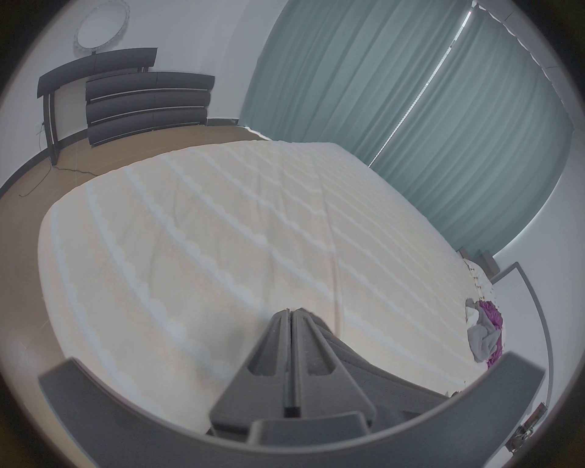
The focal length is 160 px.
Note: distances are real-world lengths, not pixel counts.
Query: Next, the distance between point (176,277) and point (365,136).
Result: 159.3 centimeters.
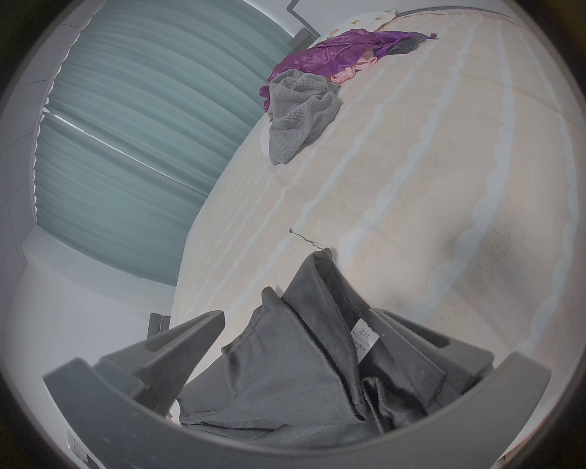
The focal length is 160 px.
Query: Next, the distance between point (289,171) and point (391,180).
Result: 18.4 centimeters.
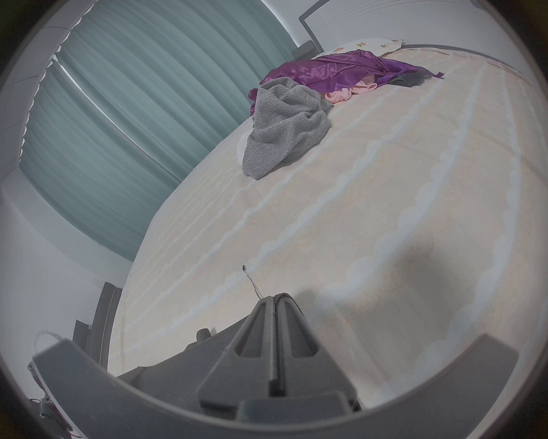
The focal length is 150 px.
Query: Next, the distance between point (411,217) and point (164,181).
Result: 176.4 centimeters.
